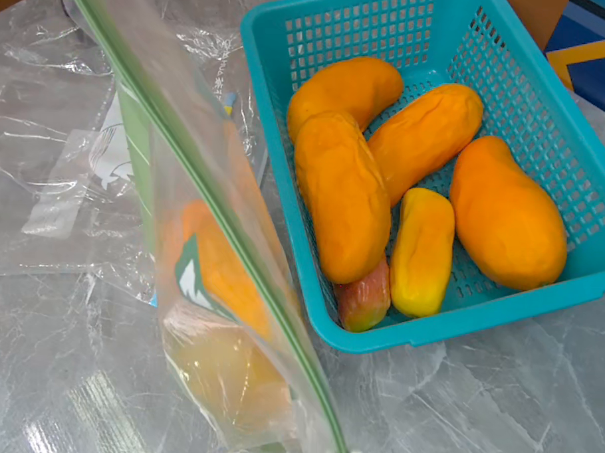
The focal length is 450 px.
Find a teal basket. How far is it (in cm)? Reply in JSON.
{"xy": [434, 20], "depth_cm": 50.0}
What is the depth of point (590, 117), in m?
0.51
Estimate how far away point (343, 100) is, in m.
0.45
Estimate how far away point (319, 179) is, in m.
0.37
